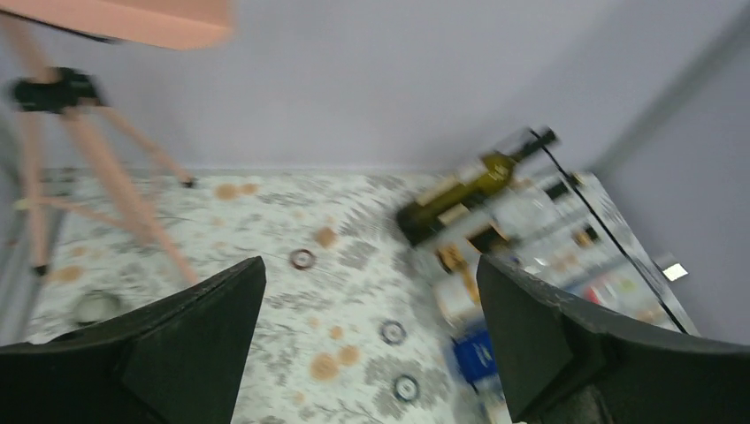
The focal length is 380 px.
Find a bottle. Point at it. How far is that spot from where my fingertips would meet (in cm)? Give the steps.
Where the fingertips would meet: pixel (371, 264), depth: about 14.9 cm
Bottle: pixel (480, 178), depth: about 61.2 cm
Ahead = object depth - fingertip depth = 61.2 - 14.9 = 46.3 cm
Right of the fingertips: about 16.9 cm
Down from the fingertips: about -7.9 cm
Distance = sqrt(ahead^2 + right^2 + down^2) = sqrt(46.3^2 + 16.9^2 + (-7.9)^2) = 49.9 cm
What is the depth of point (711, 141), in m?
0.720
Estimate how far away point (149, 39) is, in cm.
24.1
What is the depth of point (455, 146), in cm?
79.0
